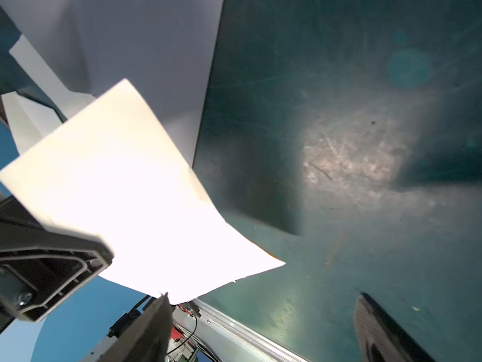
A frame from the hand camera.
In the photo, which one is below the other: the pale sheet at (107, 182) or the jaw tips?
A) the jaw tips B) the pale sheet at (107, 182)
A) the jaw tips
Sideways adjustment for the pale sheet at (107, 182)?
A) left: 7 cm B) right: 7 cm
A) left: 7 cm
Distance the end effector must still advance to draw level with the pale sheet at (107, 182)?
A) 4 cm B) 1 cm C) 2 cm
A) 4 cm
